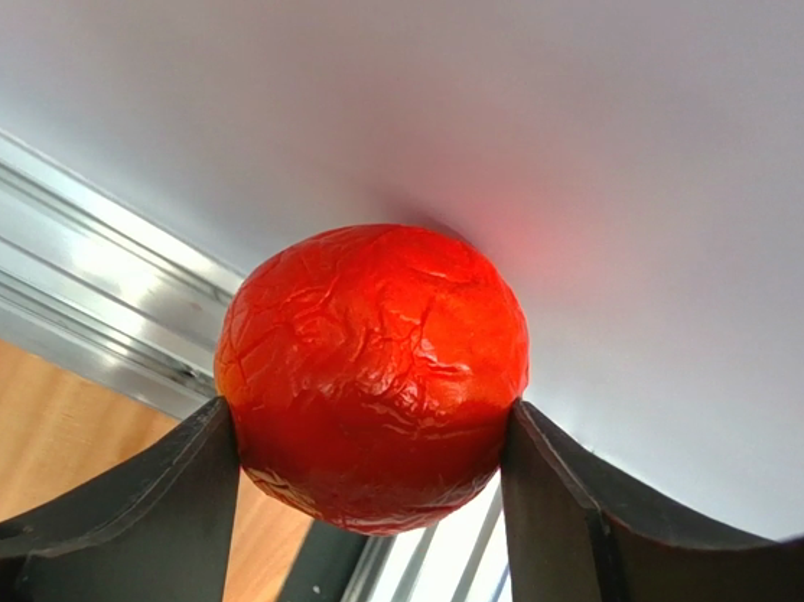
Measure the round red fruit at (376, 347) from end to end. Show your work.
True size ≈ 6.7 cm
Endpoints: (317, 518), (419, 227)
Size in the image = √((419 − 317)² + (518 − 227)²) = 308 px
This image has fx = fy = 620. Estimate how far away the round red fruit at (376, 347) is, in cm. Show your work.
Depth = focal length × true size ÷ size in the image = 620 × 6.7 ÷ 308 = 13.5 cm
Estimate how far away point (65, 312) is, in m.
0.232
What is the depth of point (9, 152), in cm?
24.5
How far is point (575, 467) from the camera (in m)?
0.100
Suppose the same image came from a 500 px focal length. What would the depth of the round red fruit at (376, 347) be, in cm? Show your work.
Depth = focal length × true size ÷ size in the image = 500 × 6.7 ÷ 308 = 10.9 cm
